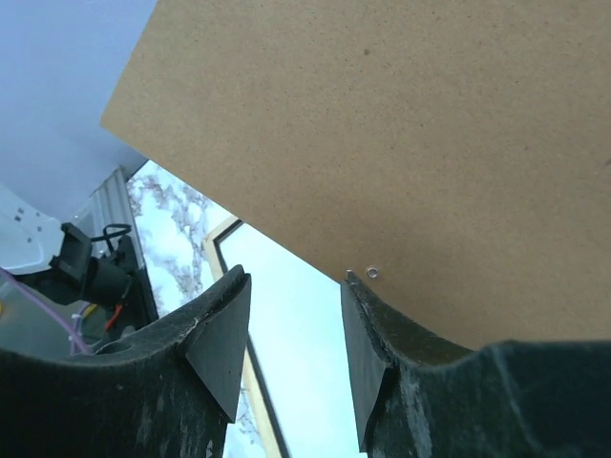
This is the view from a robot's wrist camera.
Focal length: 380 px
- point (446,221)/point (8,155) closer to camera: point (446,221)
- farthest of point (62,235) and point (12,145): point (12,145)
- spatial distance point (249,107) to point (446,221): 8.4cm
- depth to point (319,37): 13.2cm
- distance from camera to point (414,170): 13.7cm
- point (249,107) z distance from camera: 13.9cm
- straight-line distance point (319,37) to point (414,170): 5.8cm
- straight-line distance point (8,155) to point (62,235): 32.0cm
